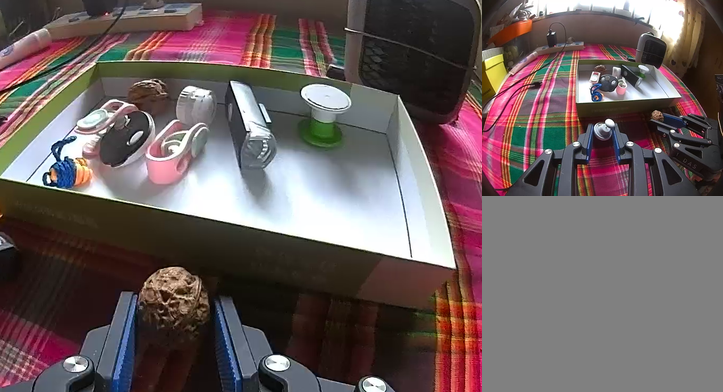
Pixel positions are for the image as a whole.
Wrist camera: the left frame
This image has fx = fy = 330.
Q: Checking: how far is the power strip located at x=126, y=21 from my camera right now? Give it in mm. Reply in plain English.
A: Along the camera's viewing axis, the power strip located at x=126, y=21 is 396 mm out.
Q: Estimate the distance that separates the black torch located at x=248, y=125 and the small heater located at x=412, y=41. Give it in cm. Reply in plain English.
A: The direct distance between the black torch located at x=248, y=125 and the small heater located at x=412, y=41 works out to 16.4 cm.
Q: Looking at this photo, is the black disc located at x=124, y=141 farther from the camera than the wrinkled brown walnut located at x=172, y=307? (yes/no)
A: Yes.
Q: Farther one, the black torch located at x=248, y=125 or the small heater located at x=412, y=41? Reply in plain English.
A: In this photo, of the black torch located at x=248, y=125 and the small heater located at x=412, y=41, the more distant one is the small heater.
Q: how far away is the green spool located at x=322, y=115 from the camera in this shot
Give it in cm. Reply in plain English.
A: From the lens, the green spool located at x=322, y=115 is about 20.2 cm away.
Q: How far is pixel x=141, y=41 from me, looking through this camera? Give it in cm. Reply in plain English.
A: From where the picture was taken, pixel x=141, y=41 is about 37.0 cm away.
